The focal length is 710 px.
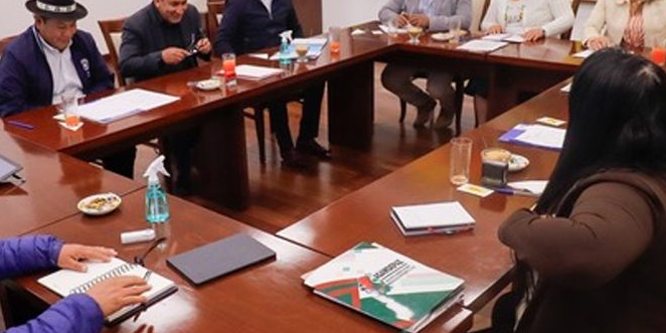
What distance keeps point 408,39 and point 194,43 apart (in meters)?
1.26

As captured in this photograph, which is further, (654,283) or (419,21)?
(419,21)

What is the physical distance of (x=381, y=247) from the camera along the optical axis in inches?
63.8

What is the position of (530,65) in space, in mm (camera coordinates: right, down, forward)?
(959, -486, 3551)

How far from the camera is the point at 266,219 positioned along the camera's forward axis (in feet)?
11.2

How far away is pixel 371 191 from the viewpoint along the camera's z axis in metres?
1.99

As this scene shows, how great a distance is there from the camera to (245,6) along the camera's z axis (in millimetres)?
4106

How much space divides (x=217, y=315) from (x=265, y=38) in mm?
3012

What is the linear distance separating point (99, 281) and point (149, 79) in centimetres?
199

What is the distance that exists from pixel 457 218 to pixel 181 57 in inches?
81.7

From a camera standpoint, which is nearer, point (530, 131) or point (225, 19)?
point (530, 131)

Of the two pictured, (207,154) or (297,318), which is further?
(207,154)

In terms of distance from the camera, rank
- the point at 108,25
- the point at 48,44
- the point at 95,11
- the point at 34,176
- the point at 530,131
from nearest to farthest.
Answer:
the point at 34,176, the point at 530,131, the point at 48,44, the point at 108,25, the point at 95,11

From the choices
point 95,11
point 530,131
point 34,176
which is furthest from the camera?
point 95,11

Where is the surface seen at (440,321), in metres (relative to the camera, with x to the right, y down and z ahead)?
(0.20, 0.30, 1.35)

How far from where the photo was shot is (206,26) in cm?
504

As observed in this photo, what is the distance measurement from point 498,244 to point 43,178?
1347 mm

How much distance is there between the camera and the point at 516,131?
2502 mm

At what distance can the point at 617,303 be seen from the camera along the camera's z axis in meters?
1.26

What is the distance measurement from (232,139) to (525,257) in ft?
7.55

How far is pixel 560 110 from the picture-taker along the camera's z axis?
278 cm

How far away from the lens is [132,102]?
9.42 feet

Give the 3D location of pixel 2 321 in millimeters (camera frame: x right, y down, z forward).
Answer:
(-1224, 573, 2511)
